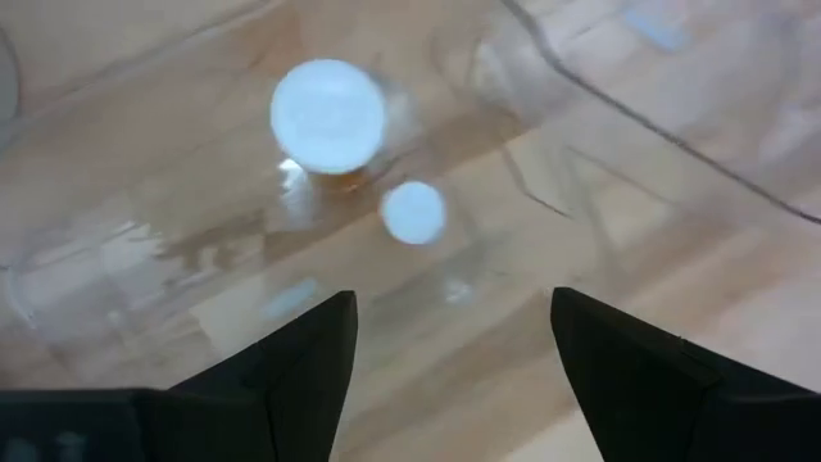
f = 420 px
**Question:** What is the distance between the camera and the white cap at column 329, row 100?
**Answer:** 16.2 centimeters.

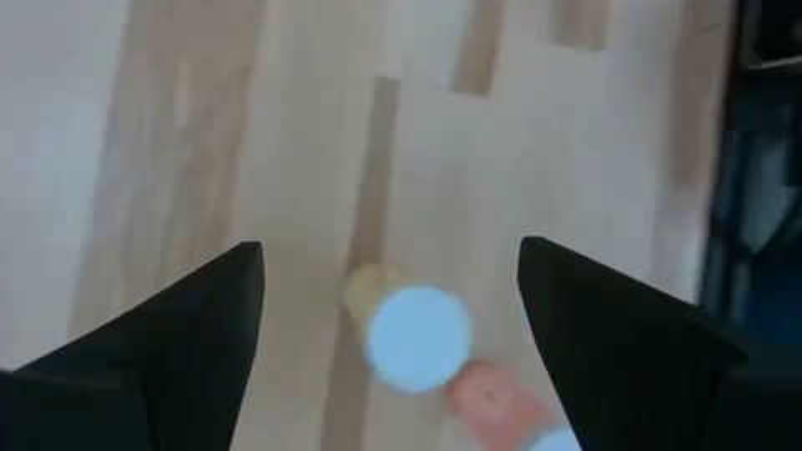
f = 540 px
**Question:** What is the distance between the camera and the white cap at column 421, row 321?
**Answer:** 13.7 centimeters.

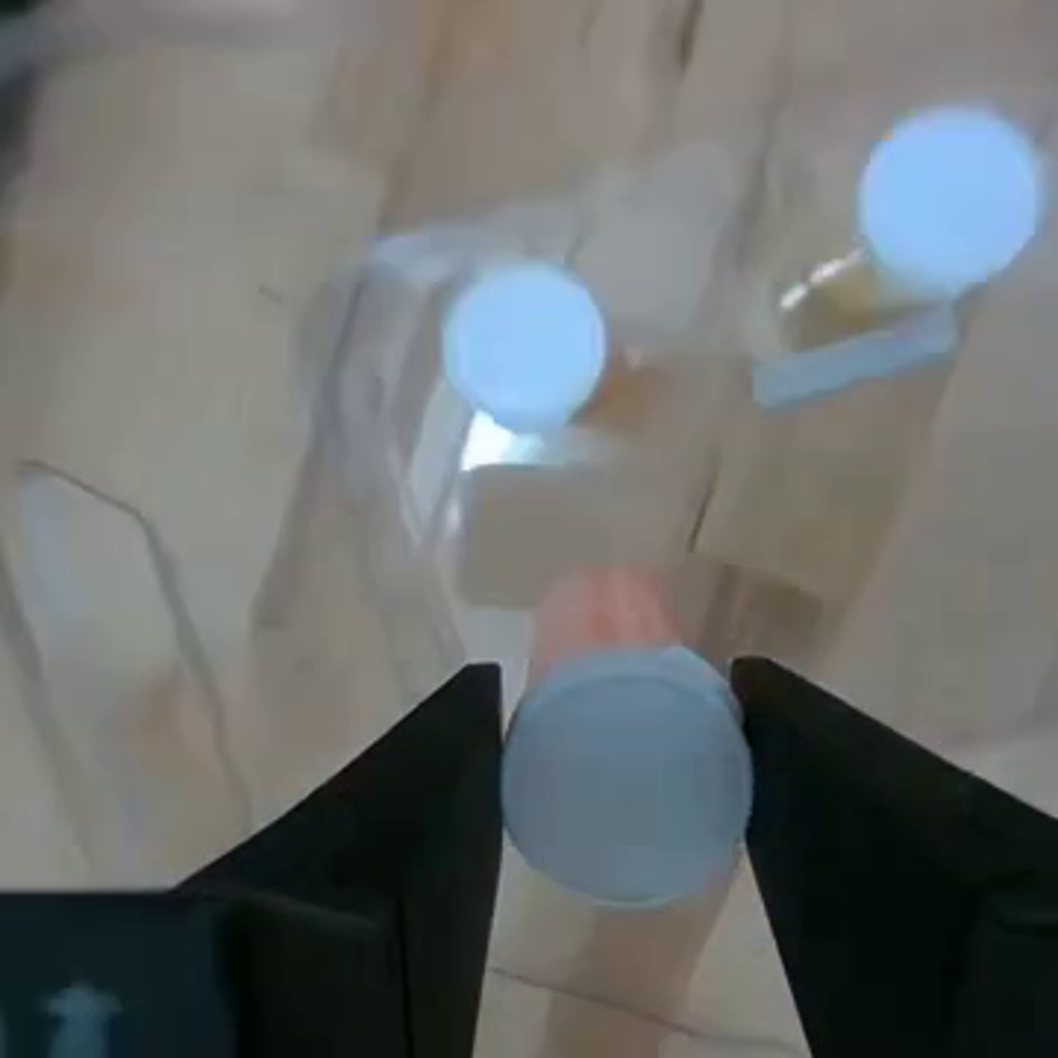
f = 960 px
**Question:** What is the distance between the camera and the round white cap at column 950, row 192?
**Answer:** 14.5 centimeters.

